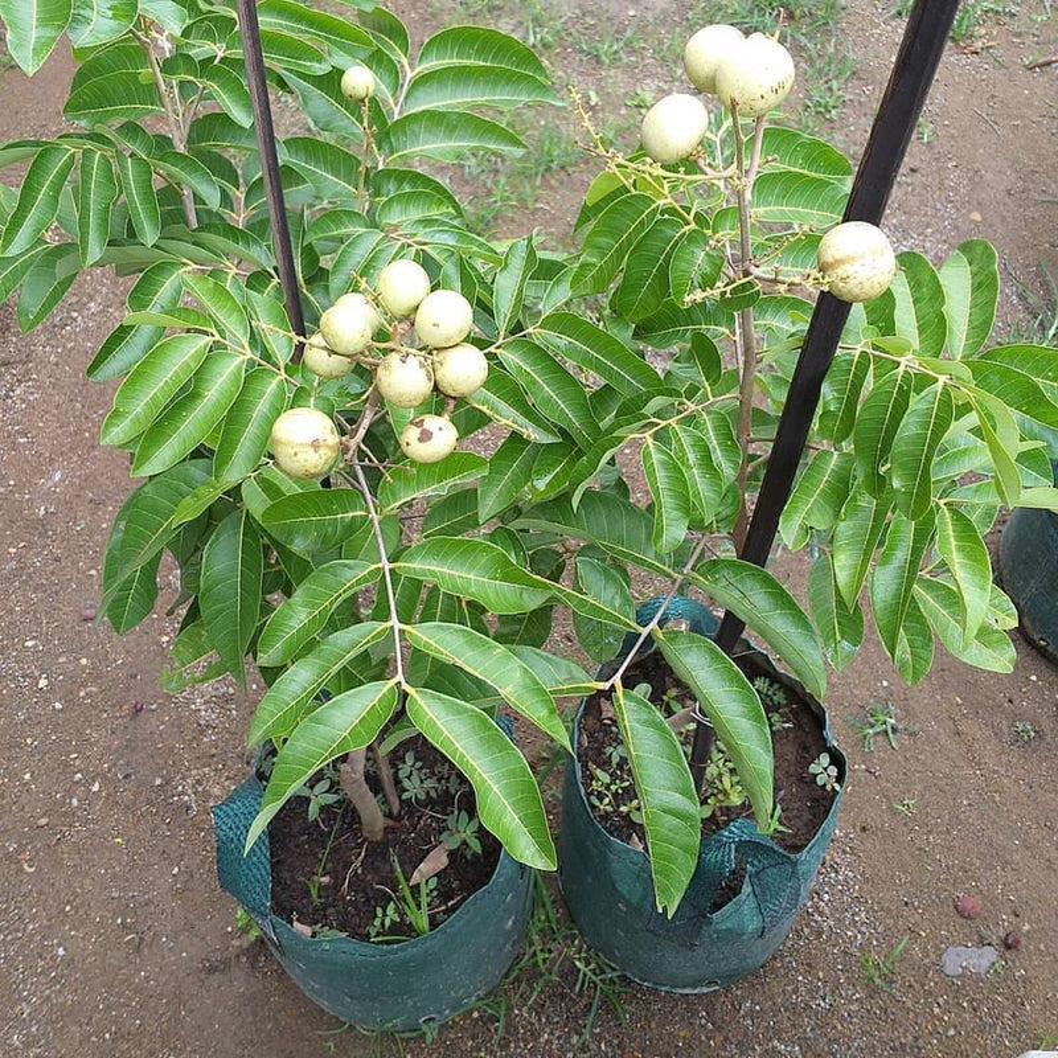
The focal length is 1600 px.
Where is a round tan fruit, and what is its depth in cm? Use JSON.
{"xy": [754, 76], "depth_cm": 71.1}
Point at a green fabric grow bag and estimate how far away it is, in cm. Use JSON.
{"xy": [692, 926], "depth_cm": 108.9}
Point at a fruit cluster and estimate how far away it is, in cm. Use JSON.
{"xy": [757, 95], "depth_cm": 71.4}
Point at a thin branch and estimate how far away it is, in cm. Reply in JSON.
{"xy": [171, 122], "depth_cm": 89.9}
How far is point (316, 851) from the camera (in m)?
1.189
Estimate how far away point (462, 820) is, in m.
1.175
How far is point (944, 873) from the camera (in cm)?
136.0
